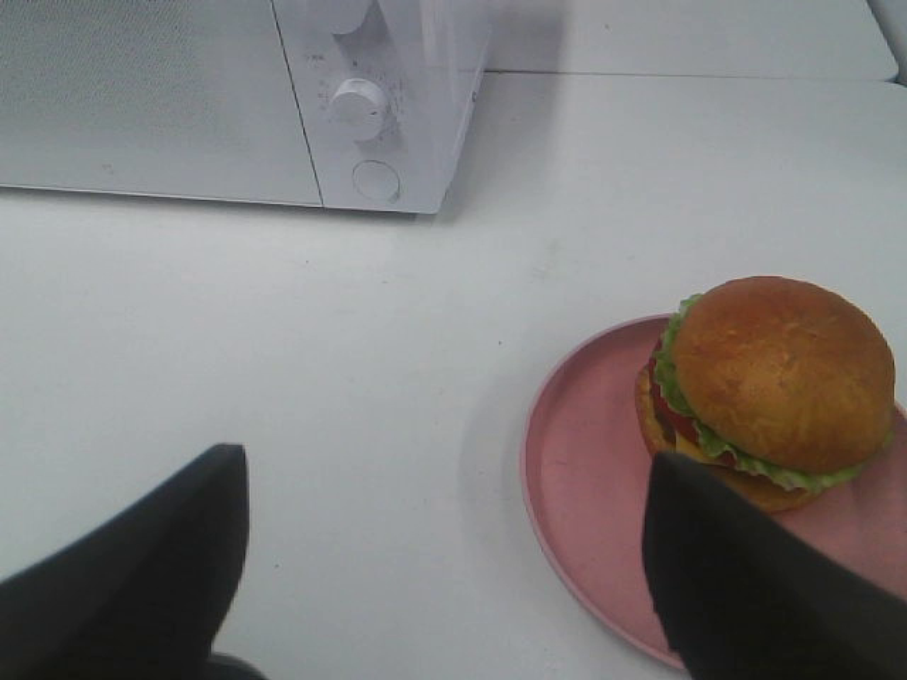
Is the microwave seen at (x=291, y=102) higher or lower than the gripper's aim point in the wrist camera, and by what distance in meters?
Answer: up 0.034m
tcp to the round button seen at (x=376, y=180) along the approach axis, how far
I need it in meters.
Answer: about 0.421m
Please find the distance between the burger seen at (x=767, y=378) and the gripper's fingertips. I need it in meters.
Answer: about 0.241m
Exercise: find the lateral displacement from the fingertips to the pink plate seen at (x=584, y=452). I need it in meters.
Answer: right 0.079m
